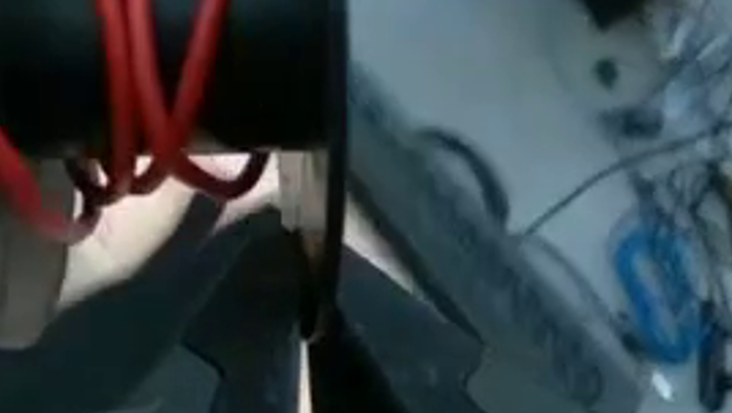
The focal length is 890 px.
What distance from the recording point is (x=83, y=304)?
32.3cm

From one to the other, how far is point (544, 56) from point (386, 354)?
2.230 metres

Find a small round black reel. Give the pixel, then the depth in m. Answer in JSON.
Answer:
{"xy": [58, 61], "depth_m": 0.097}

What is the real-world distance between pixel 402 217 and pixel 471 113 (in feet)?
4.975

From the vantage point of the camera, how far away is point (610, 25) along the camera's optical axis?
2509 millimetres

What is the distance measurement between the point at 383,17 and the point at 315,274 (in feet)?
6.167

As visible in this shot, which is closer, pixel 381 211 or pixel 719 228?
pixel 381 211

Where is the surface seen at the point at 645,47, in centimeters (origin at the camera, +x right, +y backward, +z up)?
(75.9, -256.4, 44.5)

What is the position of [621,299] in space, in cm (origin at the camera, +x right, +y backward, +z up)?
(50.7, -193.6, -18.2)

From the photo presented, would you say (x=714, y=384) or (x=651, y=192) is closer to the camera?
(x=714, y=384)

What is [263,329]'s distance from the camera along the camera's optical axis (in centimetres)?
7.9

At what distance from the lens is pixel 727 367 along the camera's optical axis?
204.8 cm

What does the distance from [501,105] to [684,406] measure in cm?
70.1

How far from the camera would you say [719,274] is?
221.4 centimetres

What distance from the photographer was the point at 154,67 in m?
0.098

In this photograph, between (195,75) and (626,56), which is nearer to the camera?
(195,75)

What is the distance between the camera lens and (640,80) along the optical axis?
2.465 m

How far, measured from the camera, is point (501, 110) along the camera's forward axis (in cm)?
201.6
